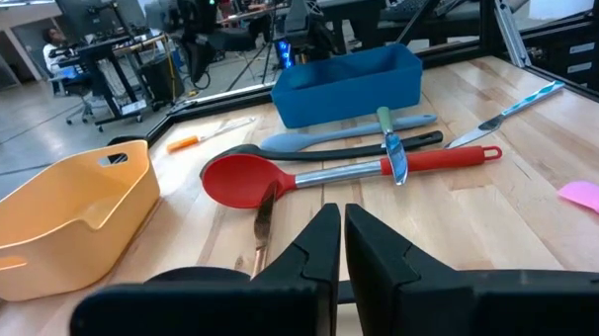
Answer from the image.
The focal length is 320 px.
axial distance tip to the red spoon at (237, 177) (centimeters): 26
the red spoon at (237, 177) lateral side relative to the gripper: left
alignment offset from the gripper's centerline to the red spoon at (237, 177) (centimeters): left 10, down 9
